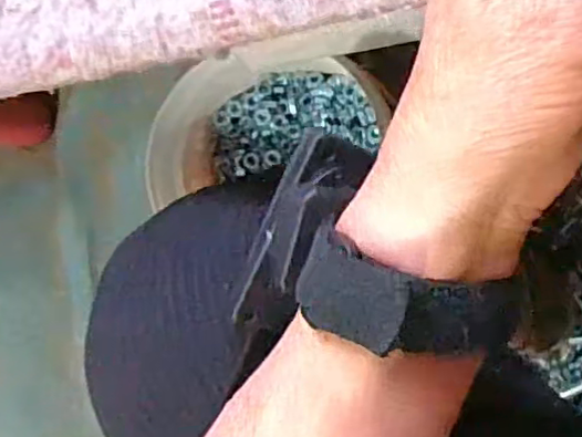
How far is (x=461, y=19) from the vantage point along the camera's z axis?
16.3 centimetres

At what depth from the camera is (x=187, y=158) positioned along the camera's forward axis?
2.161 ft

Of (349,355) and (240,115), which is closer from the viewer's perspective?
(349,355)

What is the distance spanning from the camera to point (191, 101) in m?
0.632

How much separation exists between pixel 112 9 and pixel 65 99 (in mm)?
608

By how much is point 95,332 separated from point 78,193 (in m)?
0.578

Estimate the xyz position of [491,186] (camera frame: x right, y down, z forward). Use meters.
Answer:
(0.053, -0.008, 0.172)

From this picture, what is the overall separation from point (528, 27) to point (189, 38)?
0.138 m

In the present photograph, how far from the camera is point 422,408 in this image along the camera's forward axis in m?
0.206

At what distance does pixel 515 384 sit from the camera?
337 mm

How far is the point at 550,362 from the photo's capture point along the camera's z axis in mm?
645

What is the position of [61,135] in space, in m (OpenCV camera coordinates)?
(-0.253, -0.099, 0.830)

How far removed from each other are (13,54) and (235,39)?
0.283 ft

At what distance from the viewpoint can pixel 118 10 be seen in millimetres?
257

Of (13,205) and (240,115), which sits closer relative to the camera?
(240,115)

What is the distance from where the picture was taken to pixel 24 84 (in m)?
0.281

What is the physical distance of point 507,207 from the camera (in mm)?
184

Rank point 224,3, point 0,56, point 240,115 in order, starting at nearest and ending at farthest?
1. point 224,3
2. point 0,56
3. point 240,115

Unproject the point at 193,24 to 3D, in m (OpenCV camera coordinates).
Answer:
(-0.034, -0.070, 0.249)

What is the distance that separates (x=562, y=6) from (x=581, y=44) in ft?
0.034

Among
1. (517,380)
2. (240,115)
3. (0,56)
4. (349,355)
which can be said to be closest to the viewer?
(349,355)

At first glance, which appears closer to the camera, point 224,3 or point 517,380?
point 224,3

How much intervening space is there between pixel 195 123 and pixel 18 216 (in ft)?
0.926
